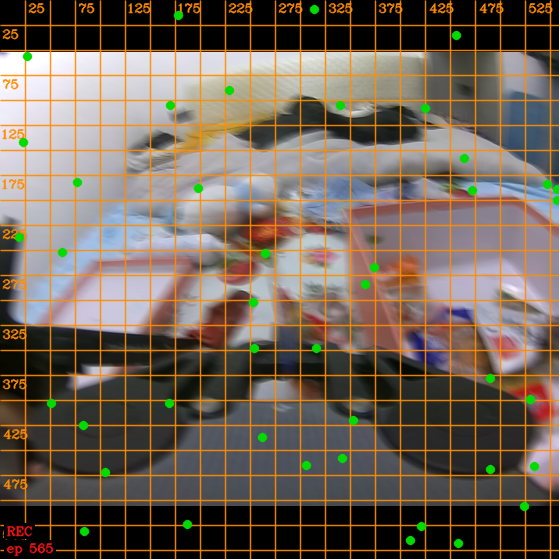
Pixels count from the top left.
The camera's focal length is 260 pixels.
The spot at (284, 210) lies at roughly 0.585 m from the camera.
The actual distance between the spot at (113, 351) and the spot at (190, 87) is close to 2.137 m.
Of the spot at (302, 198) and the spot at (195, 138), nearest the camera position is the spot at (302, 198).
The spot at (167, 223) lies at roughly 0.516 m from the camera.
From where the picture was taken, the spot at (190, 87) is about 1.554 m away.
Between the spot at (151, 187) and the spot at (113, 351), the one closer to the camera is the spot at (113, 351).
